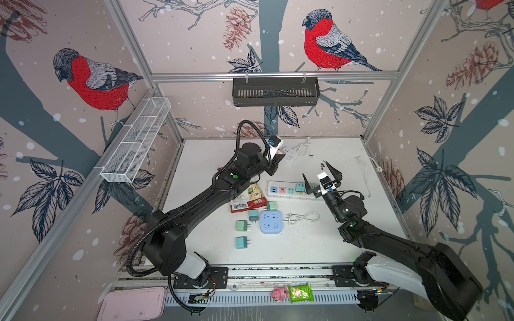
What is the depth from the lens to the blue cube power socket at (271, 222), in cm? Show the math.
True size ≈ 10.1 cm
Edge pixels: (271, 210), (271, 233)
Size in the image = 233 − 210 = 23 px
Focal length ≈ 190 px
Depth = focal length × true size / size in the image = 190 × 10.1 / 23 = 83.4 cm
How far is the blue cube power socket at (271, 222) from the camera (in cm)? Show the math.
True size ≈ 10.6 cm
Edge pixels: (259, 222), (283, 222)
Size in the image = 283 − 259 = 24 px
Depth = focal length × true size / size in the image = 190 × 10.6 / 24 = 83.9 cm
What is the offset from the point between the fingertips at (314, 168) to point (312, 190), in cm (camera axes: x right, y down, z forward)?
-2.4, 7.4, -6.0
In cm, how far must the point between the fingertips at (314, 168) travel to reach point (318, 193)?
10.2
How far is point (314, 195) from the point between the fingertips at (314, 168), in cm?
11.0
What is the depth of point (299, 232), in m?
0.86
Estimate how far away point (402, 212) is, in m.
0.96
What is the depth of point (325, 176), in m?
0.63
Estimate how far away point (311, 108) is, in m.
1.12
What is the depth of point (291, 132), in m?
1.25
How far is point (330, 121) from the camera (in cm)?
119.6
